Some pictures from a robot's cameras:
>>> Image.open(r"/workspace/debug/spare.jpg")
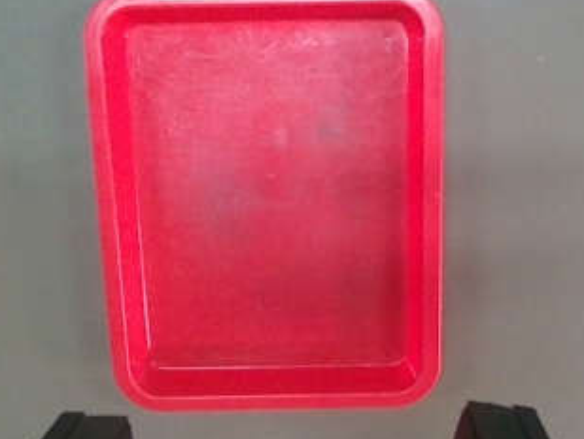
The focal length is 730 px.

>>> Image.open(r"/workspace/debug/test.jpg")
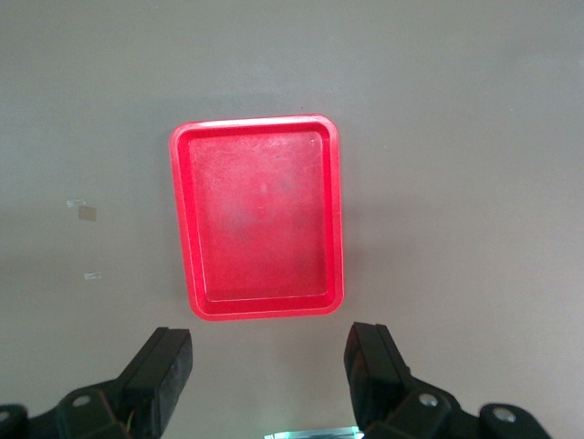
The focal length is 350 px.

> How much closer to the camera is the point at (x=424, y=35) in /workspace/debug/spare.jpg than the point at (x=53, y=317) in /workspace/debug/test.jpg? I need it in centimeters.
11.0
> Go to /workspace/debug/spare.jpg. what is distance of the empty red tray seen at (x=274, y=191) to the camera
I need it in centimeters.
58.9
